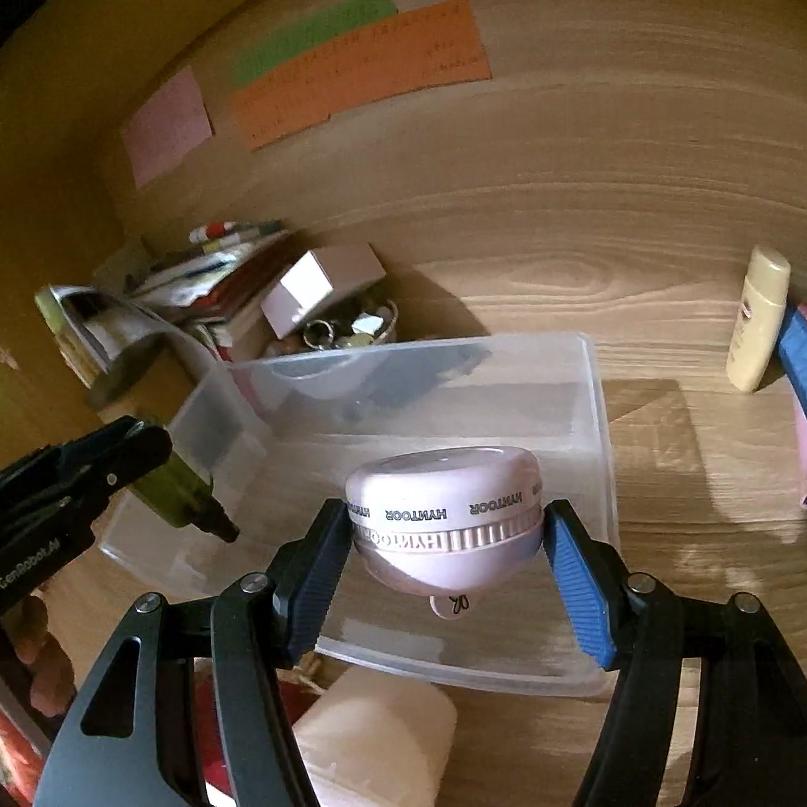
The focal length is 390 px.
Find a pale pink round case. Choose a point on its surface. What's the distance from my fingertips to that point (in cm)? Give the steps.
Where the fingertips would meet: pixel (447, 520), depth ≈ 12.9 cm
Pale pink round case: pixel (445, 516), depth ≈ 9.1 cm
Ahead = object depth - fingertip depth = 9.1 - 12.9 = -3.8 cm
Right of the fingertips ≈ -0.1 cm
Down from the fingertips ≈ -1.2 cm
Straight-line distance = sqrt(ahead^2 + right^2 + down^2) = sqrt((-3.8)^2 + (-0.1)^2 + (-1.2)^2) = 4.0 cm
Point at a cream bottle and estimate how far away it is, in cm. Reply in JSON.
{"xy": [758, 317], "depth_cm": 17.4}
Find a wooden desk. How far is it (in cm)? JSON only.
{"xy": [668, 447], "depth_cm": 20.6}
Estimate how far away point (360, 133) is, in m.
0.22
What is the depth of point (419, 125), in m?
0.20
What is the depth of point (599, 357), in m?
0.27
